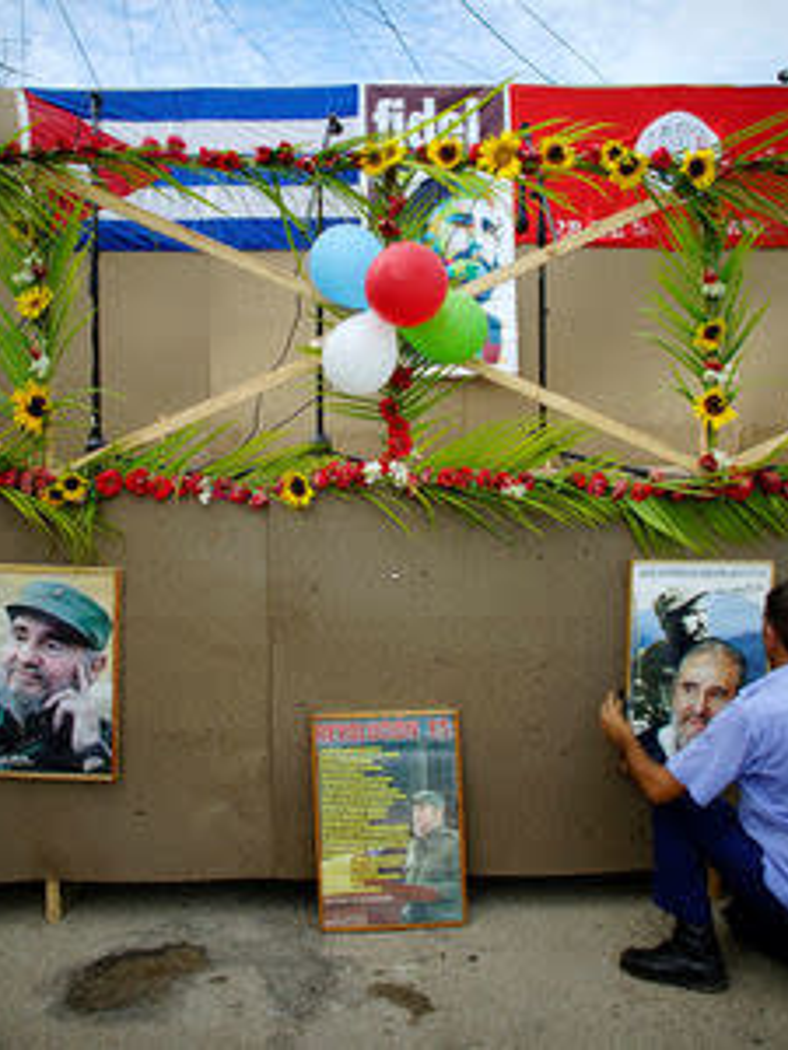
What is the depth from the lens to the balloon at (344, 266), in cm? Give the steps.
Edges: (344, 223), (344, 310)
Actual size across the line of sight ≈ 29.8 cm
Size in the image = 310 − 223 = 87 px
Focal length ≈ 800 px
Depth = focal length × actual size / size in the image = 800 × 29.8 / 87 = 274.0 cm
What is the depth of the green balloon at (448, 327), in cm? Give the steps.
Edges: (420, 356), (482, 306)
Actual size across the line of sight ≈ 28.1 cm
Size in the image = √((482 − 420)² + (356 − 306)²) = 80 px
Depth = focal length × actual size / size in the image = 800 × 28.1 / 80 = 281.0 cm
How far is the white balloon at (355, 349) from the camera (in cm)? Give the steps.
Edges: (361, 312), (362, 397)
Actual size across the line of sight ≈ 29.3 cm
Size in the image = √((362 − 361)² + (397 − 312)²) = 85 px
Depth = focal length × actual size / size in the image = 800 × 29.3 / 85 = 275.8 cm
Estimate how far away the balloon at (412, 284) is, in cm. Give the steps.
Edges: (406, 240), (406, 328)
Actual size across the line of sight ≈ 28.5 cm
Size in the image = 328 − 240 = 88 px
Depth = focal length × actual size / size in the image = 800 × 28.5 / 88 = 259.1 cm
